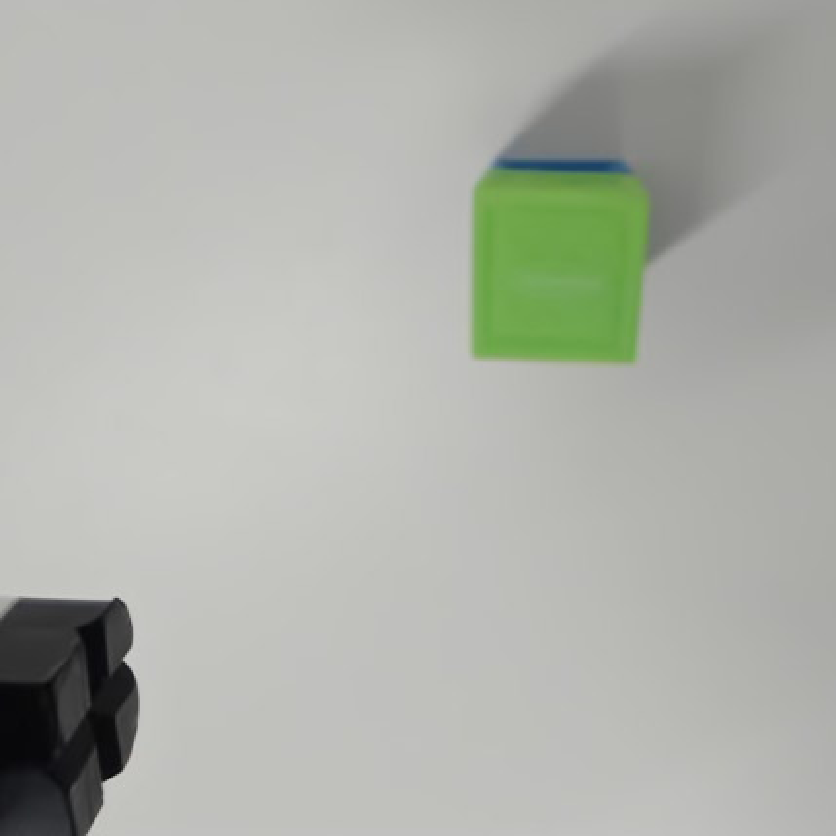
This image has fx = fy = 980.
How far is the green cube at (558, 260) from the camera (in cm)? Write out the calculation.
Physical span ~ 5.2 cm
Endpoints: (477, 257), (644, 264)
Apparent span = sqrt((644 - 477)**2 + (264 - 257)**2) = 167 px
Depth = focal length * physical span / apparent span = 980 * 5.2 / 167 = 30.5 cm
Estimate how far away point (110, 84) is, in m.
0.39
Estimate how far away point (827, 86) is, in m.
0.39
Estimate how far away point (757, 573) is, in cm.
45.0
